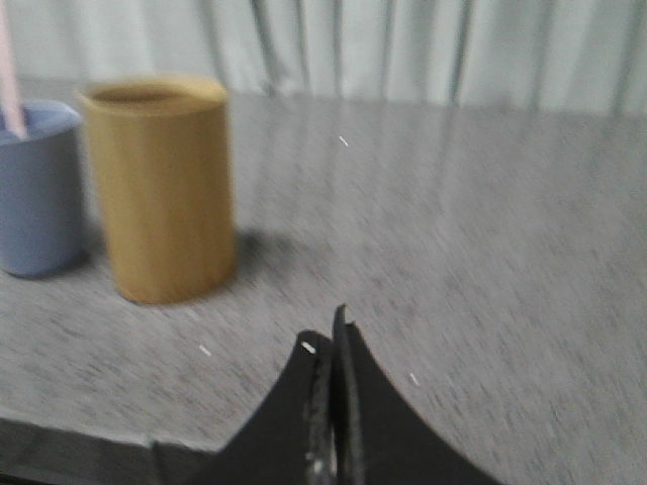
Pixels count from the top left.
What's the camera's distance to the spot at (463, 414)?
Around 9.6 inches.

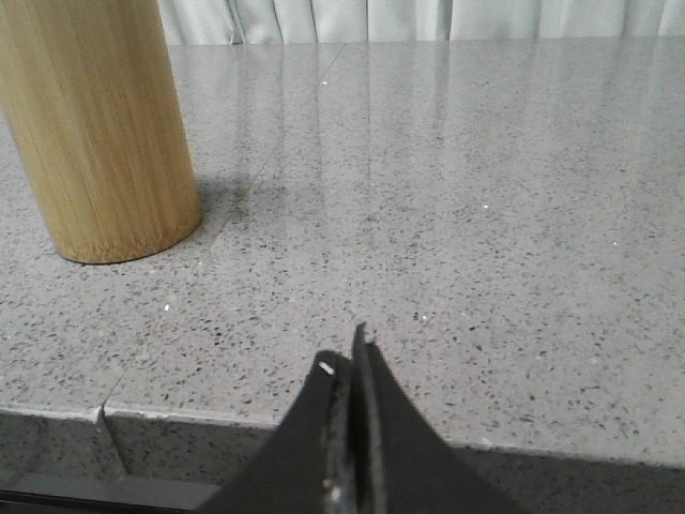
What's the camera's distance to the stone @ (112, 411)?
Around 7.5 inches.

